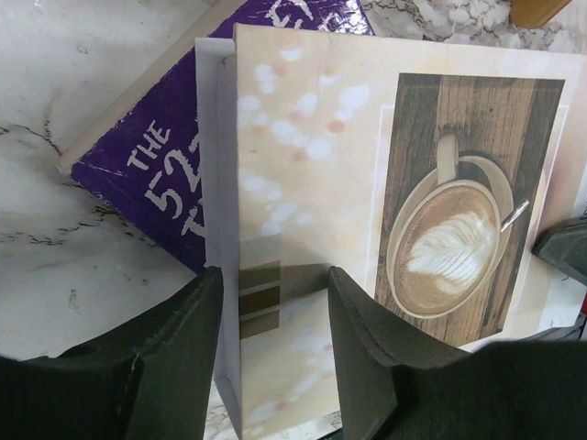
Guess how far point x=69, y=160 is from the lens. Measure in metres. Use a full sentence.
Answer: The estimated depth of point x=69, y=160 from the camera is 0.135 m.
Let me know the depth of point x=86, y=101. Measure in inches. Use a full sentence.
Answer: The distance between the lens and point x=86, y=101 is 5.7 in.
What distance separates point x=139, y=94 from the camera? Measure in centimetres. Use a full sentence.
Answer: In camera coordinates, point x=139, y=94 has a depth of 13.7 cm.
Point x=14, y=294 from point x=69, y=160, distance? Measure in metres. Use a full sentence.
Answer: As the crow flies, point x=14, y=294 to point x=69, y=160 is 0.058 m.
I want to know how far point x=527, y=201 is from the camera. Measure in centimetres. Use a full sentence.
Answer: Point x=527, y=201 appears at a camera distance of 18.6 cm.
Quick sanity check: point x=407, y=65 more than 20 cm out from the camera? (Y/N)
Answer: N
